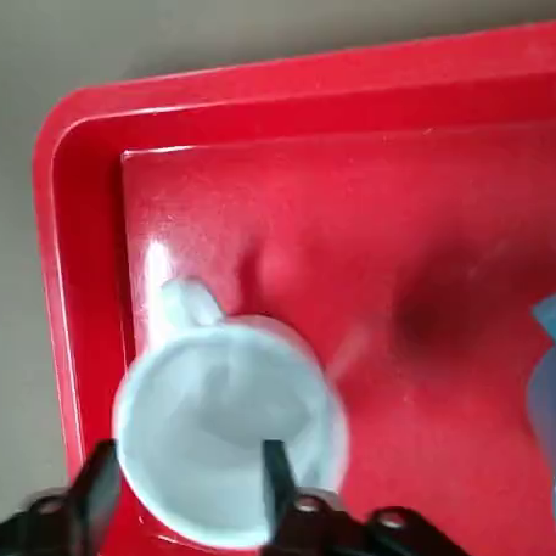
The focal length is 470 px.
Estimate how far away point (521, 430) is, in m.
0.19
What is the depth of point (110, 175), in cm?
22.9
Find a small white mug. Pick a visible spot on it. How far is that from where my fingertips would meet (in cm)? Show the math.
Where the fingertips would meet: pixel (192, 459), depth ≈ 15.6 cm
Small white mug: pixel (229, 427), depth ≈ 20.2 cm
Forward = object depth - fingertip depth = 20.2 - 15.6 = 4.6 cm
Right of the fingertips ≈ 1.3 cm
Down from the fingertips ≈ 0.3 cm
Distance = sqrt(forward^2 + right^2 + down^2) = sqrt(4.6^2 + 1.3^2 + 0.3^2) = 4.8 cm
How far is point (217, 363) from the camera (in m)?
0.20
